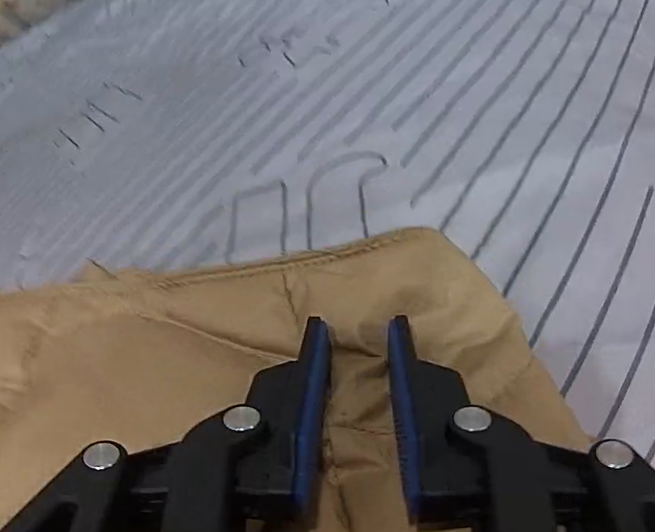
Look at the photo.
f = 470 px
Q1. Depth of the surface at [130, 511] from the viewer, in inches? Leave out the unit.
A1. 2.6

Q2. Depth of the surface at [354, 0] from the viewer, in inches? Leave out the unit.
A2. 12.5

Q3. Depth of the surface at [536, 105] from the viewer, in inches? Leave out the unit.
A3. 8.1

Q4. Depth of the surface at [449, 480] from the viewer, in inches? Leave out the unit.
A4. 2.7

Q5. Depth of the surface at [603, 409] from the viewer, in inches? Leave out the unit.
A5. 5.0

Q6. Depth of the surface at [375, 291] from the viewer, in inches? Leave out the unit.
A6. 5.6

